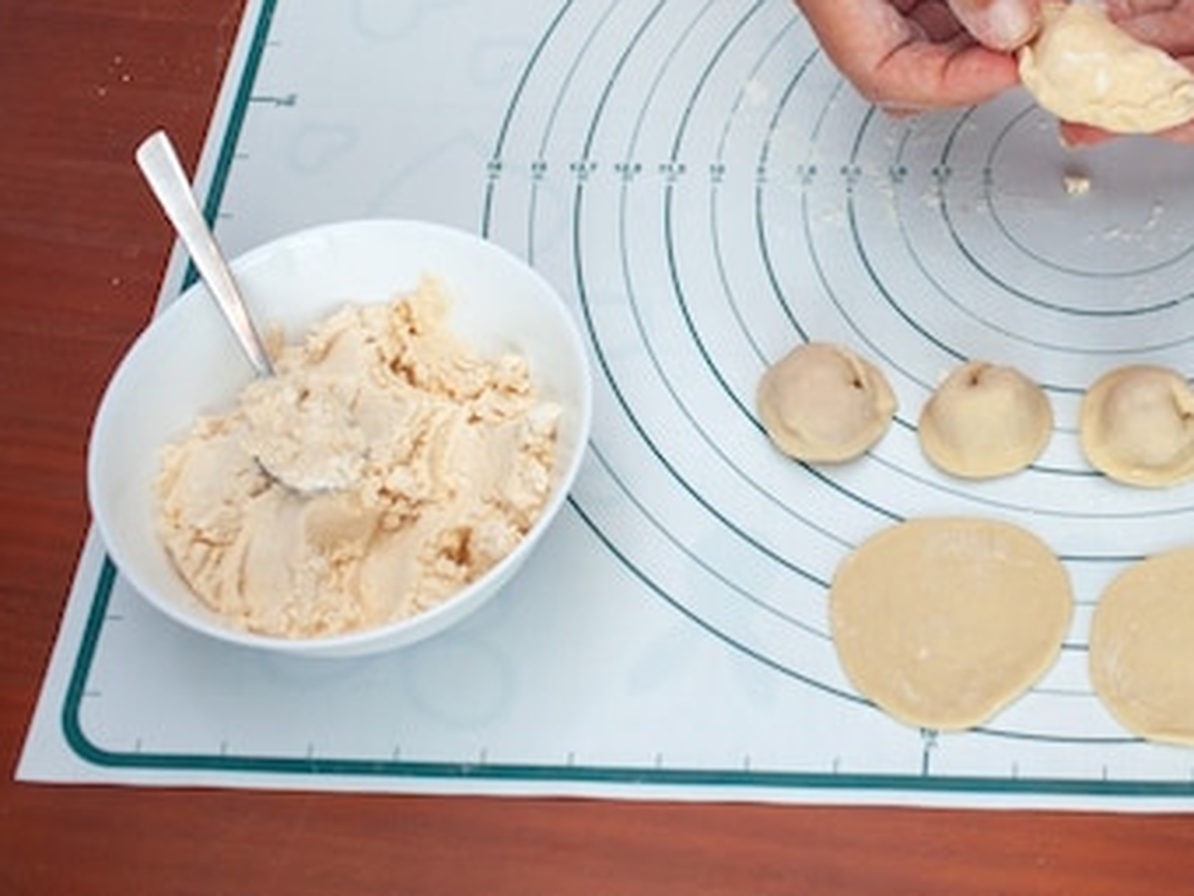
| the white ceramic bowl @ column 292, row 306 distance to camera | 0.895 m. |
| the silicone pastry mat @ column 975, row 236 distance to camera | 0.950 m. |
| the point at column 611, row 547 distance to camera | 0.888 m. |
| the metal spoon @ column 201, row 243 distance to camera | 0.862 m. |
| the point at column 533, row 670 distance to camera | 0.866 m. |
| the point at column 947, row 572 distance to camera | 0.877 m. |
